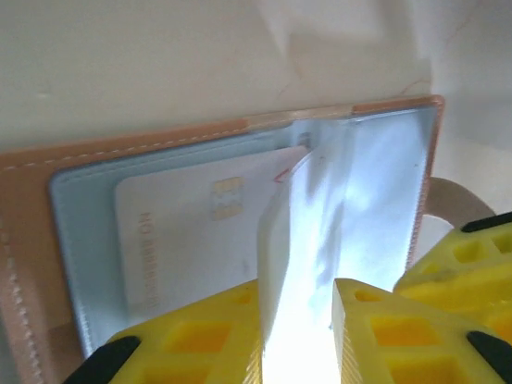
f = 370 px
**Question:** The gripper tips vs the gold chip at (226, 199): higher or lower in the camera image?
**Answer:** lower

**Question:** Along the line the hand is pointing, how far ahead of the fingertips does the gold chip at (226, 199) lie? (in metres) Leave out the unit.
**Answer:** 0.015

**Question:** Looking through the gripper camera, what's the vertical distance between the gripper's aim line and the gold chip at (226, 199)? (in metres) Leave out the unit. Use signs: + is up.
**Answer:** 0.020

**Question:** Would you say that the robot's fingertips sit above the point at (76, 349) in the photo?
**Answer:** yes

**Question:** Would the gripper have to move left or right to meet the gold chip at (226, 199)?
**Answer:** left

